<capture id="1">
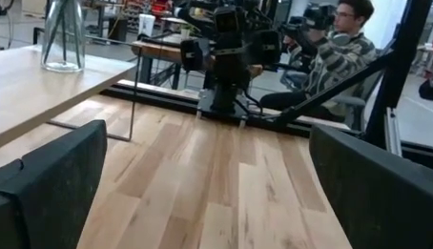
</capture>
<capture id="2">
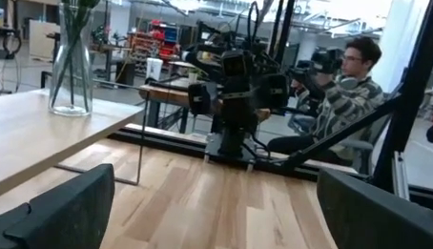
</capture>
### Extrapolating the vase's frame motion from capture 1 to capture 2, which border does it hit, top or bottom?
Bottom.

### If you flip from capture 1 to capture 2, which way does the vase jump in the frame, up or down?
Down.

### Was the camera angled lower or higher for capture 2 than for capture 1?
Higher.

